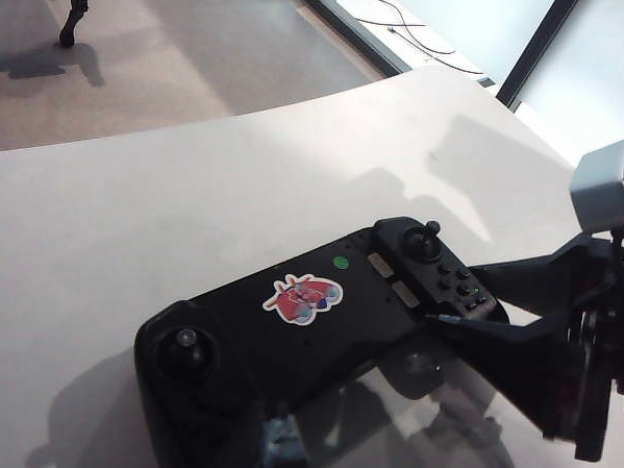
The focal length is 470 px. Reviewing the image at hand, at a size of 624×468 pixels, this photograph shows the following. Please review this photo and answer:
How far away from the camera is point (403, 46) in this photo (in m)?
2.057

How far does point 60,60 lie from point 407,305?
63.88 inches

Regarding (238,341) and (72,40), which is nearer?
(238,341)

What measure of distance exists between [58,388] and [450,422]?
228 mm

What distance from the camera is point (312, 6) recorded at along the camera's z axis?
2.213 metres

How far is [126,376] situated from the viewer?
0.871 ft

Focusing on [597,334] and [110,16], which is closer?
[597,334]

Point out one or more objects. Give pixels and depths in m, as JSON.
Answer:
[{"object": "thin black leg", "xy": [74, 13], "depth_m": 1.407}, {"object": "grey knob", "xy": [185, 340], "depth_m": 0.243}, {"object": "red sticker", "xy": [303, 297], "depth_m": 0.293}]

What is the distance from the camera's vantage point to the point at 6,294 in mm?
276

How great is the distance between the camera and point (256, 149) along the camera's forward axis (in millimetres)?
413

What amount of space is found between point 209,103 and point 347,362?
1453 millimetres

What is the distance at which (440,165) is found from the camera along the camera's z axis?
1.530 ft

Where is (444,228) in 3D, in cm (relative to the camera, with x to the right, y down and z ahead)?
(11.5, -0.5, 41.1)

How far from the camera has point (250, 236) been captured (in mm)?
351

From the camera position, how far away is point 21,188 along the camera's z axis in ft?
1.064

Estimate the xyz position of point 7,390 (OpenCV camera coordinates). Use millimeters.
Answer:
(-157, 81, 245)

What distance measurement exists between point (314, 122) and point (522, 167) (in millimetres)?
226
